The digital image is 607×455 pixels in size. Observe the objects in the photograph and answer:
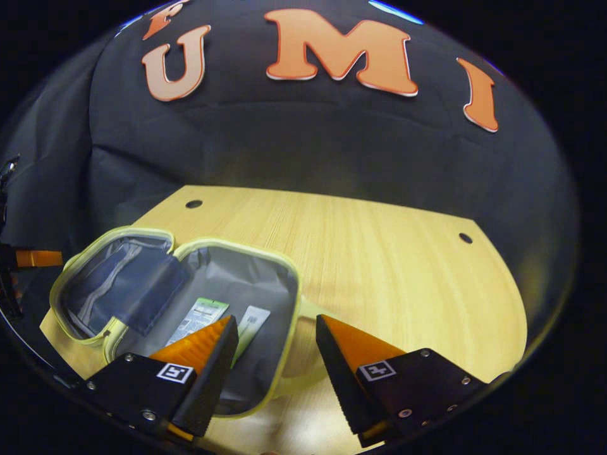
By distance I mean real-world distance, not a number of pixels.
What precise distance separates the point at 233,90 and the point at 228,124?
0.395 ft

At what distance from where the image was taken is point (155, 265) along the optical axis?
0.821ft

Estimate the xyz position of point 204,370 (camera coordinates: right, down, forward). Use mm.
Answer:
(-43, 78, 65)

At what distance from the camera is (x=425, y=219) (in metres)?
0.597

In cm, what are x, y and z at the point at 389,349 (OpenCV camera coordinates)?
(5.2, 7.6, 8.7)

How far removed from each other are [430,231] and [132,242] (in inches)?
31.31

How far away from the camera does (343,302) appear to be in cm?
32.0

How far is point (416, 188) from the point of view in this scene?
55.1 centimetres

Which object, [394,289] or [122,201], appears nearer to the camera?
[394,289]

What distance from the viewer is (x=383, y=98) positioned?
0.377m

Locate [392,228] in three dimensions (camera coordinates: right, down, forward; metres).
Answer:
(0.250, 0.001, 0.528)

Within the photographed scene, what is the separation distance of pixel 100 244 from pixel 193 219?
268mm

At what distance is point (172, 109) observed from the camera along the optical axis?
16.96 inches

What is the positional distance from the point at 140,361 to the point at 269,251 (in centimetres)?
26.3

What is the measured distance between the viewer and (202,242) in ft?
1.029

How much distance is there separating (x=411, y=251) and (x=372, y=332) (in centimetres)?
26.6

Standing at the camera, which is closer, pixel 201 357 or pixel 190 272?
pixel 201 357

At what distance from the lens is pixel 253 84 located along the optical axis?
0.386 meters

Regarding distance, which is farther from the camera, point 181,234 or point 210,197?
point 210,197

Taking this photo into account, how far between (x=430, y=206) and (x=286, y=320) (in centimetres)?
60.4

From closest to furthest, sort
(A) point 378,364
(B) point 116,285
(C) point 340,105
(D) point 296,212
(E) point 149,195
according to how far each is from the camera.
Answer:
1. (A) point 378,364
2. (B) point 116,285
3. (C) point 340,105
4. (D) point 296,212
5. (E) point 149,195

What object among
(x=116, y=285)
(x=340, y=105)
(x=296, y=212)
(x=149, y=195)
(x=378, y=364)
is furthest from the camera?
(x=149, y=195)

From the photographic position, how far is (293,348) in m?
0.239
